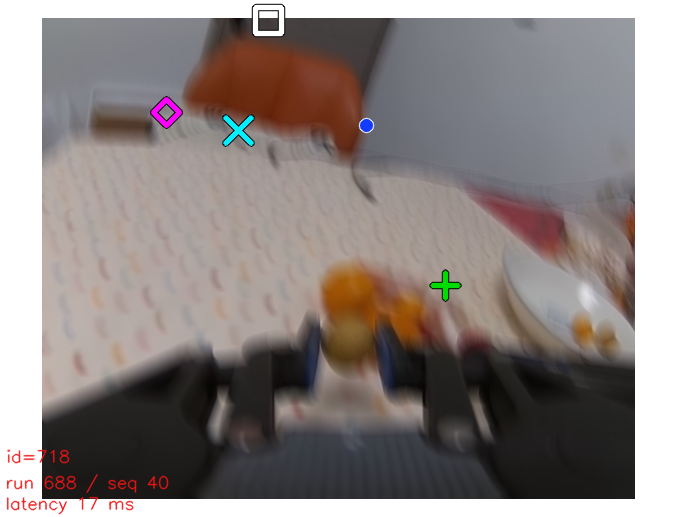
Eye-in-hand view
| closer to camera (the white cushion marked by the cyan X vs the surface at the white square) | white cushion marked by the cyan X |
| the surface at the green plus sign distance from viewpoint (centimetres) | 35.8 |
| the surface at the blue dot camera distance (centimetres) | 180.9 |
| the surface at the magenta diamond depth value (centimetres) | 76.1 |
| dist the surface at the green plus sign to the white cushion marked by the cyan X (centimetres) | 66.0 |
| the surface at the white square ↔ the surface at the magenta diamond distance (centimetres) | 95.3 |
